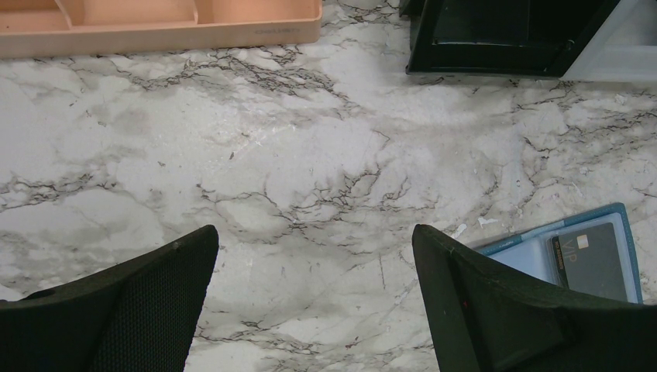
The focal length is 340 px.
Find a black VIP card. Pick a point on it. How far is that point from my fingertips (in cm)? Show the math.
Where the fingertips would meet: at (315, 232), depth ≈ 14.9 cm
Black VIP card: at (585, 248), depth ≈ 28.5 cm
Forward = object depth - fingertip depth = 28.5 - 14.9 = 13.6 cm
Right of the fingertips ≈ 22.5 cm
Down from the fingertips ≈ 3.1 cm
Distance = sqrt(forward^2 + right^2 + down^2) = sqrt(13.6^2 + 22.5^2 + 3.1^2) = 26.5 cm
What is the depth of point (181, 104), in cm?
26.2
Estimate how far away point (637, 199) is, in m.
0.297
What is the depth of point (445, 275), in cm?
11.0
